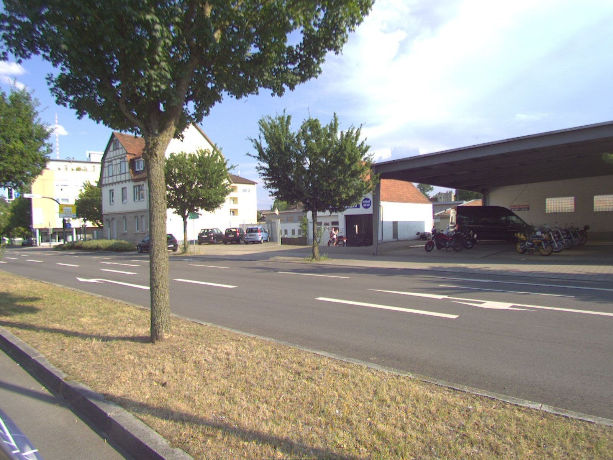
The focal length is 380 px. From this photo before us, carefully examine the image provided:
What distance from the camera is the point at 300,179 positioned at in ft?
61.8

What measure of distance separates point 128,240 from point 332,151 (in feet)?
94.3

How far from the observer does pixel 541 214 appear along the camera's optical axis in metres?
32.9

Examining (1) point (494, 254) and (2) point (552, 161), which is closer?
(1) point (494, 254)

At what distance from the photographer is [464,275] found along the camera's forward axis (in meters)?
12.7

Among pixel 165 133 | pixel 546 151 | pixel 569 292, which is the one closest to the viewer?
pixel 165 133

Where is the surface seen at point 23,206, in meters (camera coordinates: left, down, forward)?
(57.65, -4.61, 77.29)

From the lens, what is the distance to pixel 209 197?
24.5 meters

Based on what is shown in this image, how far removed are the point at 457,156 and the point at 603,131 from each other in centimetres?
538

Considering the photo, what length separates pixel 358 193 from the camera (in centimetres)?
1843

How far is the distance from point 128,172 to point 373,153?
93.9ft

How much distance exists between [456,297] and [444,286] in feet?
5.18

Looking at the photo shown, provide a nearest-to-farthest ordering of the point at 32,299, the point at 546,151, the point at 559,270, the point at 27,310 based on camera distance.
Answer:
1. the point at 27,310
2. the point at 32,299
3. the point at 559,270
4. the point at 546,151

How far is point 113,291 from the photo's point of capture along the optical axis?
1007 cm

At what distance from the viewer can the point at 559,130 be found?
15.2m

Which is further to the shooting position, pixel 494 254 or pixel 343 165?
pixel 494 254

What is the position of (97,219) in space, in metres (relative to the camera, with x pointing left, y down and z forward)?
(26.58, -1.27, 48.25)

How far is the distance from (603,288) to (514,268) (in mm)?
4173

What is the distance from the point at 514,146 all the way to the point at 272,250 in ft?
57.5

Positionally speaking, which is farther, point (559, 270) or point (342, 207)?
point (342, 207)

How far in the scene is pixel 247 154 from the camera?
19366mm

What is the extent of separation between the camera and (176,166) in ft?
86.6

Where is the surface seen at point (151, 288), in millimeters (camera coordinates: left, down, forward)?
(4332, 1596, 10657)
